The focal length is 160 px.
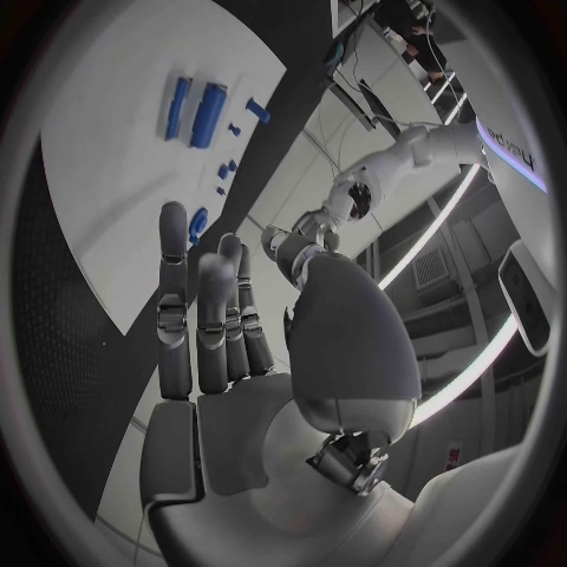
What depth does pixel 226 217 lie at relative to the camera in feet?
1.972

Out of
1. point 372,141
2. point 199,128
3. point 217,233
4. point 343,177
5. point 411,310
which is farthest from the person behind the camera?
point 411,310

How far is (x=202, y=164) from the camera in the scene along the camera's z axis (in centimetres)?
20.6

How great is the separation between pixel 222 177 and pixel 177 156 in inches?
5.59

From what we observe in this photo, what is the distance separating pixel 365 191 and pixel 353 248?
4.530ft

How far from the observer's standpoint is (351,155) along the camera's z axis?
1.268m

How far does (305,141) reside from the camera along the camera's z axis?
131.8 cm

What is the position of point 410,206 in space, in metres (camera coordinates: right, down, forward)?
(1.244, -0.579, 1.161)

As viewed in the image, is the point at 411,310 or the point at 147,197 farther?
the point at 411,310

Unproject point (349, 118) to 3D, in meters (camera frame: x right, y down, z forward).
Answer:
(0.611, -1.171, 1.063)

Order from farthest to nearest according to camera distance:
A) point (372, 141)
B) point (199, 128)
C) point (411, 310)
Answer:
point (411, 310)
point (372, 141)
point (199, 128)

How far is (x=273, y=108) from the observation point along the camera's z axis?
1.044ft

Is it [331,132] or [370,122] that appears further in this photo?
[331,132]

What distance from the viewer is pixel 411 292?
2.246 meters

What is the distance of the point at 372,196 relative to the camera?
1.078 feet

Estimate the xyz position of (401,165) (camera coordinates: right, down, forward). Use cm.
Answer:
(32.0, -24.7, 30.9)

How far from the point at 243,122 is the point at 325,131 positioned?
4.552 ft

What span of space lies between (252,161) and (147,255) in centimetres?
42.5

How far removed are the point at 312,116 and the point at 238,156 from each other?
1345 mm

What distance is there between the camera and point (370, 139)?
1.110m

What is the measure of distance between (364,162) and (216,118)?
358 millimetres

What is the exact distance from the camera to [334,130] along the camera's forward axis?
1.179 metres
